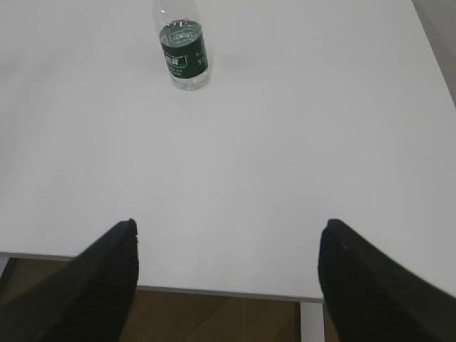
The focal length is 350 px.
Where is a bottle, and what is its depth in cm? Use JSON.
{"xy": [184, 50], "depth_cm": 46.4}
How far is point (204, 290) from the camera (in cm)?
34.7
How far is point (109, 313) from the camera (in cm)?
9.5
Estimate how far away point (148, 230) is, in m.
0.385
